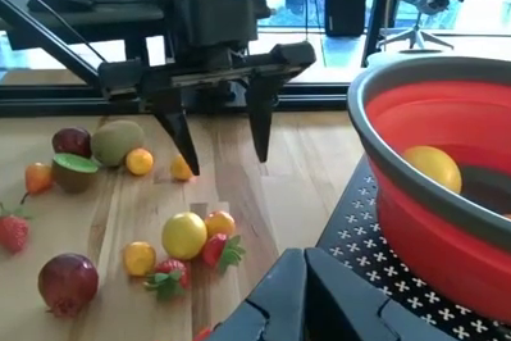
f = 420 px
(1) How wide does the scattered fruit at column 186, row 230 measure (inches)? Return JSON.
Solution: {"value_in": 1.7}
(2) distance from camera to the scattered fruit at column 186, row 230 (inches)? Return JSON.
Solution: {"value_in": 15.4}
